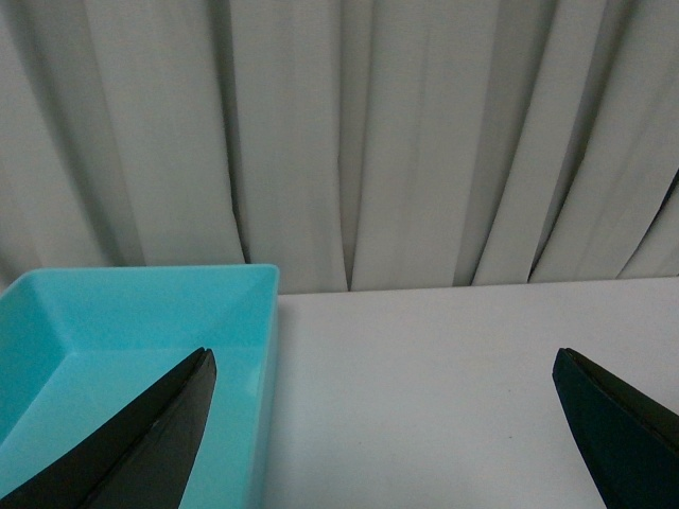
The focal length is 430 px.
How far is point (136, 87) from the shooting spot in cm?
38.7

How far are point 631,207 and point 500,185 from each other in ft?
0.546

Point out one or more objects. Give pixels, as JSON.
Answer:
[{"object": "teal bin", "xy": [127, 318]}]

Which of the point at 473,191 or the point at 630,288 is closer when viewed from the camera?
the point at 473,191

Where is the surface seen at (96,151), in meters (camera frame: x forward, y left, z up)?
(0.444, 0.257, 0.116)

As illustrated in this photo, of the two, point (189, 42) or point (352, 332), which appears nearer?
point (189, 42)

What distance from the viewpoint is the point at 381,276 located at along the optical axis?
0.541 metres

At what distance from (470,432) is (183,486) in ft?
1.136

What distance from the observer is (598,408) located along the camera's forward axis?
0.085 metres

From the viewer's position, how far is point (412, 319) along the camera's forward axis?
50.6 centimetres

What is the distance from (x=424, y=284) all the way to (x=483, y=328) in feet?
0.317

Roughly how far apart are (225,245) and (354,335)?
0.594 feet

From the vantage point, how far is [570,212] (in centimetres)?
50.9

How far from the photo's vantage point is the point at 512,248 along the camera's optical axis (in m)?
0.533

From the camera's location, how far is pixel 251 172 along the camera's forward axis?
1.437ft

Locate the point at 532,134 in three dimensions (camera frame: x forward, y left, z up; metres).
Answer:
(0.443, -0.203, 0.133)

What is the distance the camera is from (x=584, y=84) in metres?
0.419
